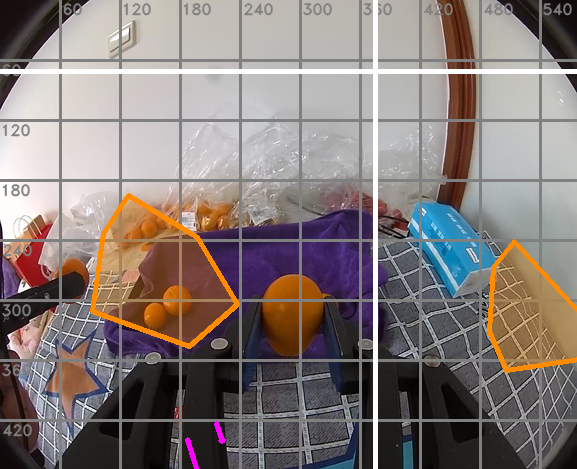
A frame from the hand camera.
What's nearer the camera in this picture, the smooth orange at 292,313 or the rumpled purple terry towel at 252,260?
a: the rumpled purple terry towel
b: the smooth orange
b
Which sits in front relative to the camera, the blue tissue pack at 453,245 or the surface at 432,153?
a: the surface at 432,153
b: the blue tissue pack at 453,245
b
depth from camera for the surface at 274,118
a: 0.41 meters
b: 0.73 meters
a
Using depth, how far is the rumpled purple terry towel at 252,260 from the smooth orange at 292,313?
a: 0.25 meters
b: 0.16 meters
a
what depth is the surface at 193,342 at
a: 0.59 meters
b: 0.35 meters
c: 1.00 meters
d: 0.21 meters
d
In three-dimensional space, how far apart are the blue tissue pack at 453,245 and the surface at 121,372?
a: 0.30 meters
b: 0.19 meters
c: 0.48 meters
c
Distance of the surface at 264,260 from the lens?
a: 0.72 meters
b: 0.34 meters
b
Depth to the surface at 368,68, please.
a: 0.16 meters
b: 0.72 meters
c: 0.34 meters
c
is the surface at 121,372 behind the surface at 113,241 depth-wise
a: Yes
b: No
b
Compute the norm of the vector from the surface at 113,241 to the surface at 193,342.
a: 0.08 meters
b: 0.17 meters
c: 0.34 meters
c
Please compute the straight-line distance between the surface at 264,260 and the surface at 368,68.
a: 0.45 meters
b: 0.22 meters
a
